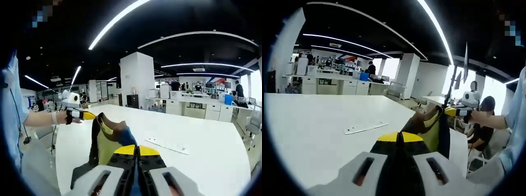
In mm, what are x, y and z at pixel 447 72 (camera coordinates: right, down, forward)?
(2765, -1320, 4286)

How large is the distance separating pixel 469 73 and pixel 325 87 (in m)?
7.298

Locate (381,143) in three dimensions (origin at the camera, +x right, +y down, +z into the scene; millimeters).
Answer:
(-18, 50, 81)

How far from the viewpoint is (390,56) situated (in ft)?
18.105

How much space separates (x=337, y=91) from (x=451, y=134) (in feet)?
9.993

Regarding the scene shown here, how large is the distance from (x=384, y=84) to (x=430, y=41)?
8.216 ft

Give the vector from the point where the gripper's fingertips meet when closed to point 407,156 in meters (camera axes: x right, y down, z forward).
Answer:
(0.011, 0.004, -0.060)

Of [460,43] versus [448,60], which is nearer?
[460,43]

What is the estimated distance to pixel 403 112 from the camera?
2.646 ft

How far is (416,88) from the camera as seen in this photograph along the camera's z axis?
5.237m

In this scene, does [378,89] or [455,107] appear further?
[378,89]

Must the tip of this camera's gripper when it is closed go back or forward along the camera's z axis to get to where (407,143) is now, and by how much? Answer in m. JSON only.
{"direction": "back", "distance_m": 0.038}

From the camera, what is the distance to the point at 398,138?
0.093 meters

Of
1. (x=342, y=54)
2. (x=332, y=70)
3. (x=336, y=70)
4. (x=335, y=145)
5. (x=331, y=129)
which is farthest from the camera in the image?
(x=342, y=54)

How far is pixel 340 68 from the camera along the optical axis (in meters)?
4.369

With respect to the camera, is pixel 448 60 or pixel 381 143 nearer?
pixel 381 143

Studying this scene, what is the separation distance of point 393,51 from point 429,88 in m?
3.163

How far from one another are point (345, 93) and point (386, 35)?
2865mm

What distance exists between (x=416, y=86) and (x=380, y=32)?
367.6cm

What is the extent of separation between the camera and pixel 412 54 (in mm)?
4272

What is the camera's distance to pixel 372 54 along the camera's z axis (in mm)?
5665

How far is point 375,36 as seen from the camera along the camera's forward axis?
3.185 m

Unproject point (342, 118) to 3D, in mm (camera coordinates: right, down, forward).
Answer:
(-342, 140, 423)

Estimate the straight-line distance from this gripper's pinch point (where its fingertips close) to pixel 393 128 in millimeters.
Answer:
415

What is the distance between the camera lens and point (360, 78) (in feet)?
7.933

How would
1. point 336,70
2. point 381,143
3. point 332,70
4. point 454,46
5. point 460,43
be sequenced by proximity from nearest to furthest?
point 381,143 → point 460,43 → point 454,46 → point 332,70 → point 336,70

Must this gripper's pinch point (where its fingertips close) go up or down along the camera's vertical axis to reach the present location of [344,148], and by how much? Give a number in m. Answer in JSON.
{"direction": "down", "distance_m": 0.160}
